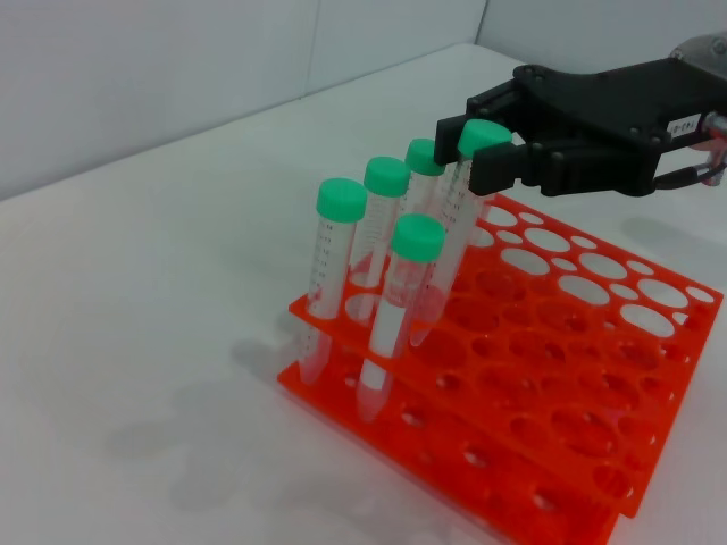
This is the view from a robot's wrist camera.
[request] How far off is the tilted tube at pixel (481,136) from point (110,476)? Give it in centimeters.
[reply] 21.4
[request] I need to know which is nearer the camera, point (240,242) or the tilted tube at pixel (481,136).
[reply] tilted tube at pixel (481,136)
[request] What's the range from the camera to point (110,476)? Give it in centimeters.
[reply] 29.4
